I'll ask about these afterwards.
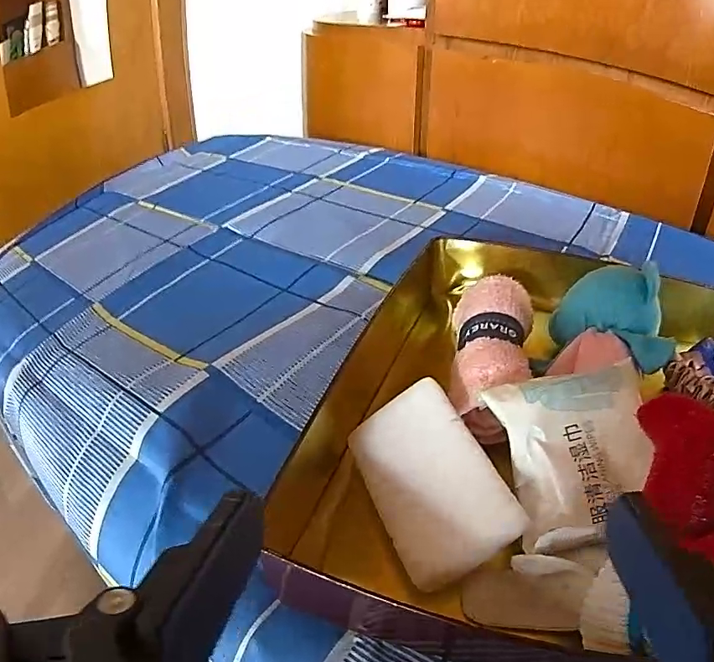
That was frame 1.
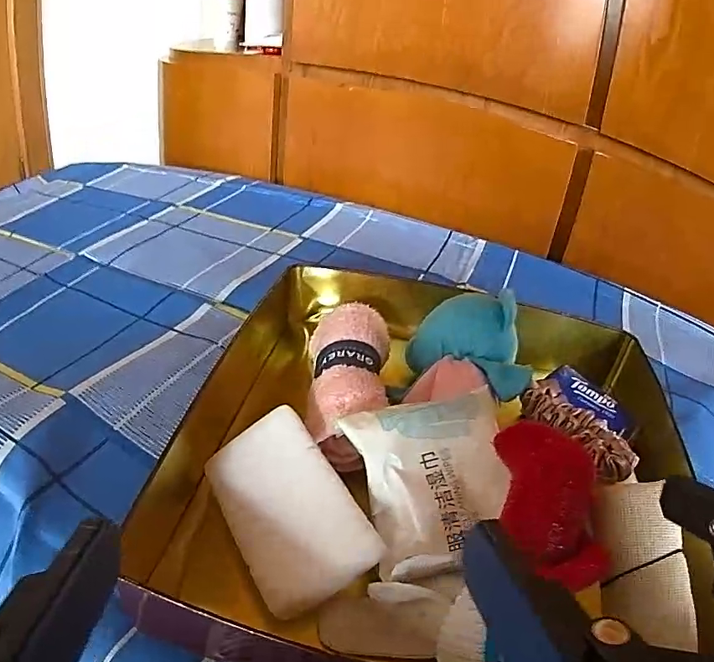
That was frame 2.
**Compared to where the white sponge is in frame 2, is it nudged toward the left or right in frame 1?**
Right

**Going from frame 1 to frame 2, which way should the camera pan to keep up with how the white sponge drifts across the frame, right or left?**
Left

